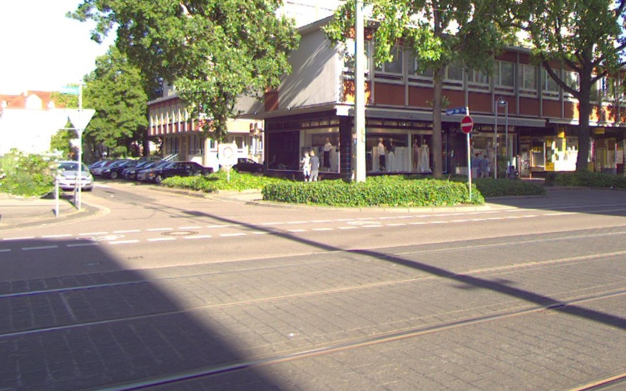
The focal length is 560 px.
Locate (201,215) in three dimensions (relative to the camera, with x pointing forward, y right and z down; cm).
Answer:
(1633, -321, 54)

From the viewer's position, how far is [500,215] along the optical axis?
1544 centimetres

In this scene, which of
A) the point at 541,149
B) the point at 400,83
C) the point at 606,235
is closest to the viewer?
the point at 606,235

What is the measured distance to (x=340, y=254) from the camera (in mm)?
9649

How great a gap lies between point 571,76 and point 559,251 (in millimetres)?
24672

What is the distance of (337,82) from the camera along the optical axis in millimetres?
26833

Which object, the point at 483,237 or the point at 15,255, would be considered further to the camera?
the point at 483,237

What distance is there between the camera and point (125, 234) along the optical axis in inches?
494

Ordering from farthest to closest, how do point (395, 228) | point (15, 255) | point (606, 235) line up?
point (395, 228)
point (606, 235)
point (15, 255)

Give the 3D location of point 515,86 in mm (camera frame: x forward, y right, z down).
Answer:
(33795, 12473, -6455)

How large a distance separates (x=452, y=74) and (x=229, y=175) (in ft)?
44.4

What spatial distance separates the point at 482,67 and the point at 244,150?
38.4 m

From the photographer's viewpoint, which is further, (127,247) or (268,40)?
(268,40)

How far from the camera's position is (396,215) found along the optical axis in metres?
15.8

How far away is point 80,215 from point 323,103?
642 inches

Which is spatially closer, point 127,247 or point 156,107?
point 127,247

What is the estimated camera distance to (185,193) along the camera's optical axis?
27.1 m

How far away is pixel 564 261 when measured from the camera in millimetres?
8312

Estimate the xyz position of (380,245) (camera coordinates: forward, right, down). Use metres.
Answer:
(10.70, 1.27, 0.89)

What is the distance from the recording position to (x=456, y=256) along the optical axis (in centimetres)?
871

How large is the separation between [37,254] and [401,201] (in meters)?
11.7

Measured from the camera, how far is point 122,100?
78406mm

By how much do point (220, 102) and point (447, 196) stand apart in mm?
13527
